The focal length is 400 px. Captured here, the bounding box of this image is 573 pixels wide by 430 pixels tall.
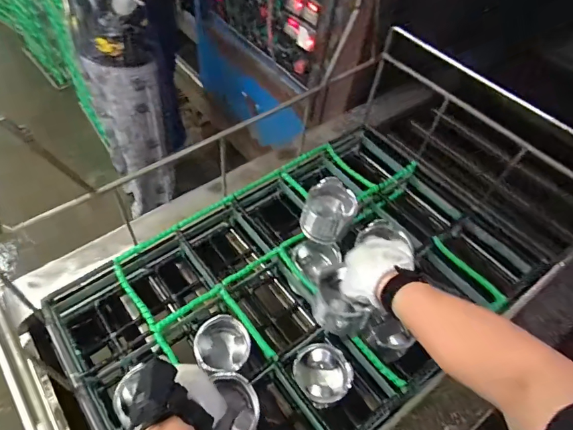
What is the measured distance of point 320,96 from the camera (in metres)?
1.243

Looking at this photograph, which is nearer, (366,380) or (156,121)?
(366,380)

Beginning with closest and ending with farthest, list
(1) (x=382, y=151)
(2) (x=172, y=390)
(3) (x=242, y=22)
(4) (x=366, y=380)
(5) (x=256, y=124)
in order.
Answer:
(2) (x=172, y=390) < (4) (x=366, y=380) < (1) (x=382, y=151) < (3) (x=242, y=22) < (5) (x=256, y=124)

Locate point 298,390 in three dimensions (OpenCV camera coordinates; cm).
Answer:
(1.5, 27.3, 61.8)

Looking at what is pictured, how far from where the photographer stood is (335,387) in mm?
677

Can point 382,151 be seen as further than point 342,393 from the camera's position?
Yes

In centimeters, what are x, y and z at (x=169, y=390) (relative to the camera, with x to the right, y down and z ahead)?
(-12.3, 18.2, 39.8)

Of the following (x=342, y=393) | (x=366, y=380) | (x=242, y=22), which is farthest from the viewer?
(x=242, y=22)

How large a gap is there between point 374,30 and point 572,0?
41.7cm

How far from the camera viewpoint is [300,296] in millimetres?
794

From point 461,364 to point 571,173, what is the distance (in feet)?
1.460

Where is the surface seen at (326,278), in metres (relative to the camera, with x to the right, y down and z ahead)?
(0.065, 0.111, 0.705)

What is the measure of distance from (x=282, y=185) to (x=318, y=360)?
386 millimetres

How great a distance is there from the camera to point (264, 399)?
0.697 m

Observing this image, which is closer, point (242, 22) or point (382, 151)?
point (382, 151)

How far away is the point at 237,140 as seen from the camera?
5.180 ft

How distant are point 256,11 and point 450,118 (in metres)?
0.656

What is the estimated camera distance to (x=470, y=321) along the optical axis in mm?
458

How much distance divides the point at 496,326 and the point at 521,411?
0.274 feet

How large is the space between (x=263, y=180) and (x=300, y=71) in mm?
487

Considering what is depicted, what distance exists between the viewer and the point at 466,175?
1176 millimetres

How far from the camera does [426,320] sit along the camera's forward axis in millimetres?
487

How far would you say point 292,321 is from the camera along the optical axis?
79.8 centimetres
